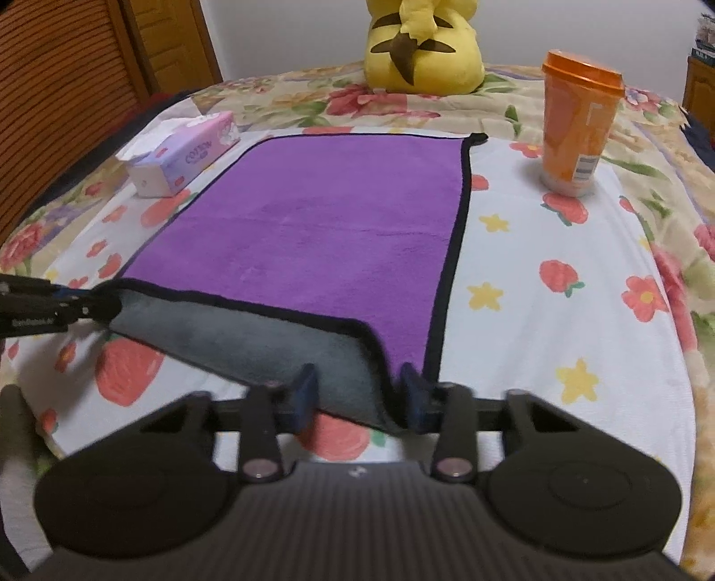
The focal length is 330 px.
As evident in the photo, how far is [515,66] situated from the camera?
0.626 m

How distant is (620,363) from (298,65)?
1879 mm

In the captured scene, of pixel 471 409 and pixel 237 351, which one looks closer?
pixel 471 409

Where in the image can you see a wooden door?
[67, 90]

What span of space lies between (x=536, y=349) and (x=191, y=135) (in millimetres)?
452

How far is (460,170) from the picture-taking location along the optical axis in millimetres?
304

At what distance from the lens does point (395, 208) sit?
273mm

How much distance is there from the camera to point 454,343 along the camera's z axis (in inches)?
7.38

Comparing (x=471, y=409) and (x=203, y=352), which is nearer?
(x=471, y=409)

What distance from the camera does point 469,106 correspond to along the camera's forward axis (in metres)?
0.487

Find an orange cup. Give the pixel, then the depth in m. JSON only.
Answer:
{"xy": [577, 121], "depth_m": 0.211}

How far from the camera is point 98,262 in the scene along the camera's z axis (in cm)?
30.0

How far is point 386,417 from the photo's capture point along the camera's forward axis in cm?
15.4

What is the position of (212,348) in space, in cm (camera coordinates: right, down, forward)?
(-9.2, 3.4, 19.0)

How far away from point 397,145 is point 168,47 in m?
1.703

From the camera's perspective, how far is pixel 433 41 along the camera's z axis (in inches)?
17.78

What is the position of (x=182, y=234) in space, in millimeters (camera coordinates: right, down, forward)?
(-176, -58, 292)

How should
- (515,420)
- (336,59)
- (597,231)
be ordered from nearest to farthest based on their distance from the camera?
(515,420) → (597,231) → (336,59)

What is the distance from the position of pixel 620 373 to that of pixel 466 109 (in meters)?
0.496
